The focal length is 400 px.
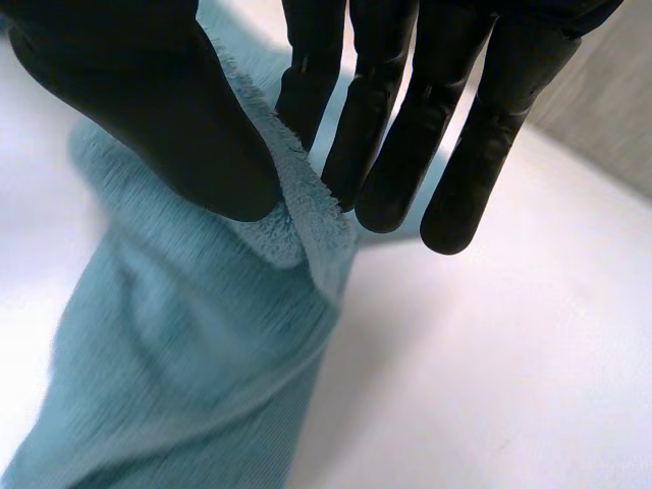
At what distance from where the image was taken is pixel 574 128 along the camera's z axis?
57.9cm

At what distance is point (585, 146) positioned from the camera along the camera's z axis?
0.575 metres

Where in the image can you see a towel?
(182, 345)

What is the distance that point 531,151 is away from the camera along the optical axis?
0.536 metres

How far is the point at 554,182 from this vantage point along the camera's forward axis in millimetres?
487

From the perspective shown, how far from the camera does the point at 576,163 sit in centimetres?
55.2

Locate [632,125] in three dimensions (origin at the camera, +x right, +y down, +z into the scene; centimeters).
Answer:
(41.3, -15.4, 53.0)

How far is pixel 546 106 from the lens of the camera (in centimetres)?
59.6

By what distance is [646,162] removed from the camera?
0.530 m

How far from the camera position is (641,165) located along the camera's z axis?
0.535 m
